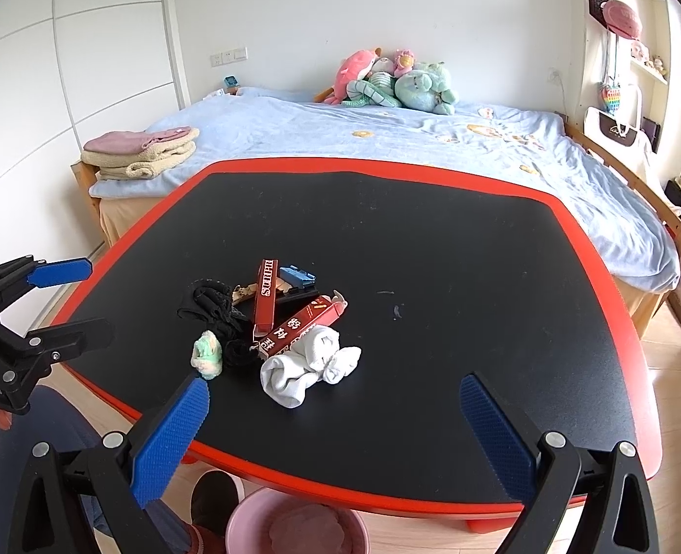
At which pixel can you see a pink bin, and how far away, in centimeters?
(296, 546), 40.4 centimeters

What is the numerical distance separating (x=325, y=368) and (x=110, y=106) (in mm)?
1750

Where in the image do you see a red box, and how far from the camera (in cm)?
(267, 288), 26.9 cm

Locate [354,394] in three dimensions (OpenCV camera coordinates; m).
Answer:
(0.011, 0.086, 0.211)

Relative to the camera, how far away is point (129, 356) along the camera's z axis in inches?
9.21

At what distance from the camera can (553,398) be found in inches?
7.45

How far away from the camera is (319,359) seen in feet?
0.64

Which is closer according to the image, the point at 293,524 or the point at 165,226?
the point at 165,226

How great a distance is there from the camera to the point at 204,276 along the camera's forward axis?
12.35 inches

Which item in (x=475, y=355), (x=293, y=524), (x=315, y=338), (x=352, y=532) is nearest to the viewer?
(x=315, y=338)

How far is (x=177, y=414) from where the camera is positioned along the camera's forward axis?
0.08 metres

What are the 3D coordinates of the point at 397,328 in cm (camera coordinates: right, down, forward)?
(4.9, 4.4, 25.5)

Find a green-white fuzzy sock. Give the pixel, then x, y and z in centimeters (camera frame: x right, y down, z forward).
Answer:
(208, 355), at (-10.6, 6.1, 22.0)

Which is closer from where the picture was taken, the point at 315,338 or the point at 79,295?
the point at 315,338

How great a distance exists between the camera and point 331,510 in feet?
1.52

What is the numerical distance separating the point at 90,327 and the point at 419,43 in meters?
1.66

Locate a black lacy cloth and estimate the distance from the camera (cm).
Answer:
[213,303], 22.6 cm

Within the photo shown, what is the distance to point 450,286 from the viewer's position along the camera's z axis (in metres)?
0.29

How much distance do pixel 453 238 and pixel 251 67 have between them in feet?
5.61

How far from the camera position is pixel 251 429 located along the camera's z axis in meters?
0.19

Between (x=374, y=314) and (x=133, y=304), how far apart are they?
0.873ft

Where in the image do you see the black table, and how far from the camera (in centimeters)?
(455, 249), 33.4 centimeters
